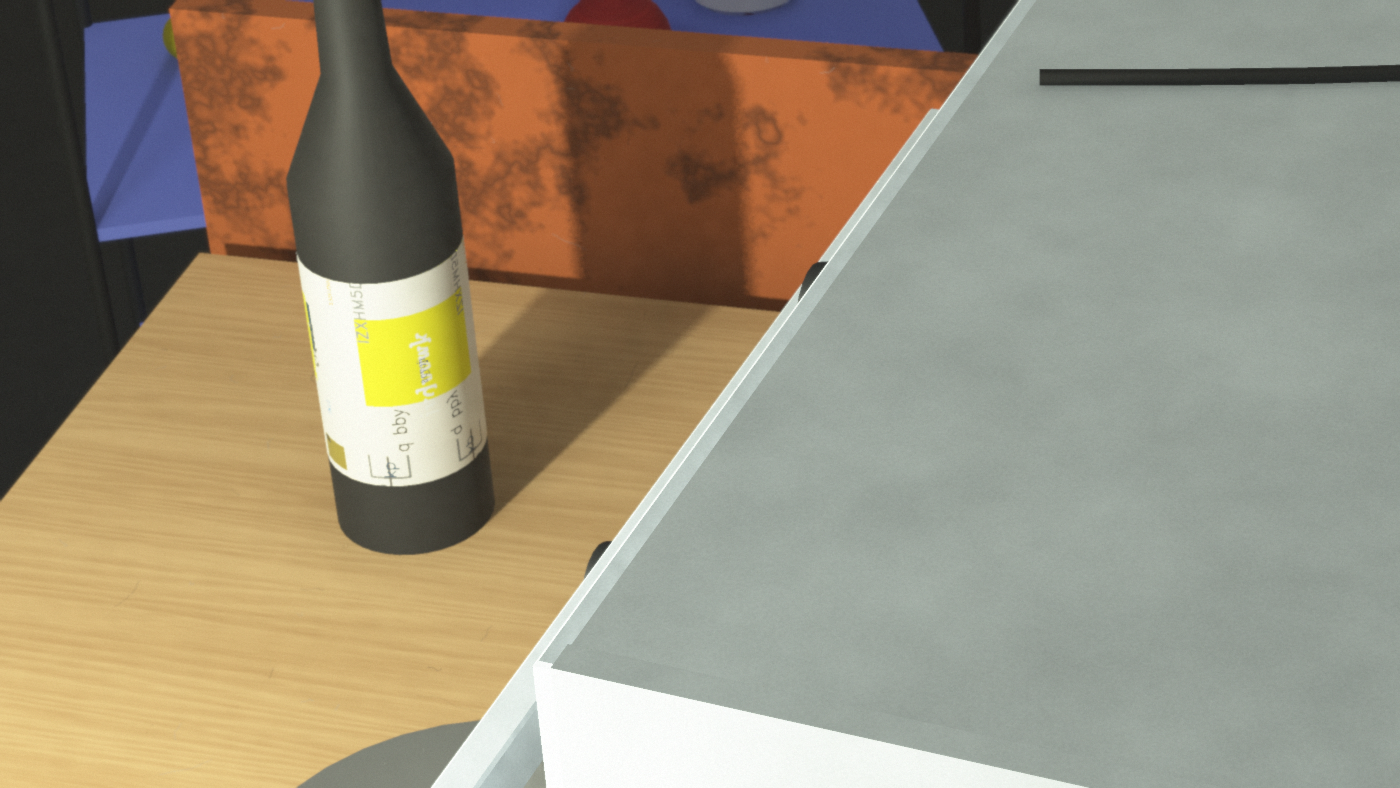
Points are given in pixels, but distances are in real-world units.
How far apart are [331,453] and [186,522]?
0.301ft

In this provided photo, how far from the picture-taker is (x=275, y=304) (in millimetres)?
1692

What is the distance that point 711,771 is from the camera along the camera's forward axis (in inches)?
25.88

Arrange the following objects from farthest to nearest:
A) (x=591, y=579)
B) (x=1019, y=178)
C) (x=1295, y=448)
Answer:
(x=591, y=579), (x=1019, y=178), (x=1295, y=448)

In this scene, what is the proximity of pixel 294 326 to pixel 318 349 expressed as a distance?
22.5 centimetres

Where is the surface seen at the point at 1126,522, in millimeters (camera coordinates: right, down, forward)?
(93, 28, 691)

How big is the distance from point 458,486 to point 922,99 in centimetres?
31.8

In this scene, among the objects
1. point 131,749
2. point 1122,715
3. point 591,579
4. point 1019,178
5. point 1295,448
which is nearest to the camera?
point 1122,715

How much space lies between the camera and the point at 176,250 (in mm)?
3191

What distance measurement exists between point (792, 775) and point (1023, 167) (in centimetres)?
23.2

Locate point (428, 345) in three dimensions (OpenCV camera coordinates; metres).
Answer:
(-0.123, -0.022, 1.437)

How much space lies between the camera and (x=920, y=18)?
2.333 m

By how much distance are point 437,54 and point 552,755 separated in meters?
1.014

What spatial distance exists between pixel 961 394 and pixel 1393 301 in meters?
0.110

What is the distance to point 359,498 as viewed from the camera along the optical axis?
4.870 feet

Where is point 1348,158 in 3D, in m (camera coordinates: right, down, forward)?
(0.167, -0.061, 0.817)

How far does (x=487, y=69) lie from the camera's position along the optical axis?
5.459 feet

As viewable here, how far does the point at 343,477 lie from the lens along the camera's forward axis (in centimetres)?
148.5

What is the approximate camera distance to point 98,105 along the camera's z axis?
2.299 meters

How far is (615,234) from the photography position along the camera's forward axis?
66.88 inches

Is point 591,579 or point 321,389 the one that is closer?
point 591,579

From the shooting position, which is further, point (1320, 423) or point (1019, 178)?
point (1019, 178)
